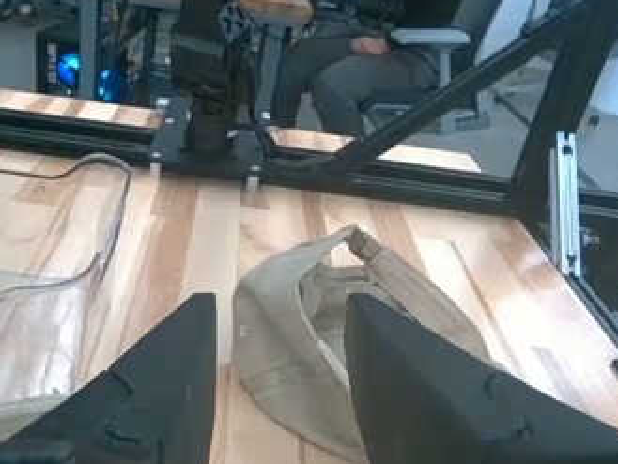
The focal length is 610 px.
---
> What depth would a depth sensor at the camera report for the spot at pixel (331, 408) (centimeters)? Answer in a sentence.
The depth is 37.7 centimeters.
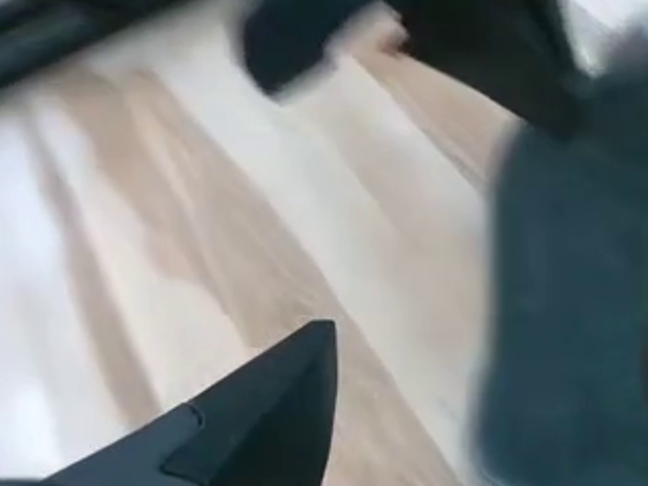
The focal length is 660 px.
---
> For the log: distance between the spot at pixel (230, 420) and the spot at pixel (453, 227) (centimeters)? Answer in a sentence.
The distance is about 25.7 centimeters.
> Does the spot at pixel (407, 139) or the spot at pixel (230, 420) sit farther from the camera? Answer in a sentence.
My answer is the spot at pixel (407, 139).
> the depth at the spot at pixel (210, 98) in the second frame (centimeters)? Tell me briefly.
About 40.7 centimeters from the camera.
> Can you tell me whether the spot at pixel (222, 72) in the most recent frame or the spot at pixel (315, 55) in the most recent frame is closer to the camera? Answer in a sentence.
That would be the spot at pixel (315, 55) in the most recent frame.
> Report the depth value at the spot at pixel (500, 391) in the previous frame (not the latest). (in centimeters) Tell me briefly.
7.3 centimeters or so.
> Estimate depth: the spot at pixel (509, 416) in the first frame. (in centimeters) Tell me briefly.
Estimated at 6.7 centimeters.
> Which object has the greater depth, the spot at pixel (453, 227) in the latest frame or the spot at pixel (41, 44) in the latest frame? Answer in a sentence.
The spot at pixel (41, 44) in the latest frame is further.
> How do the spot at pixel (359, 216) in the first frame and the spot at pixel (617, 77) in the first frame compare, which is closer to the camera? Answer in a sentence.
That's the spot at pixel (359, 216) in the first frame.
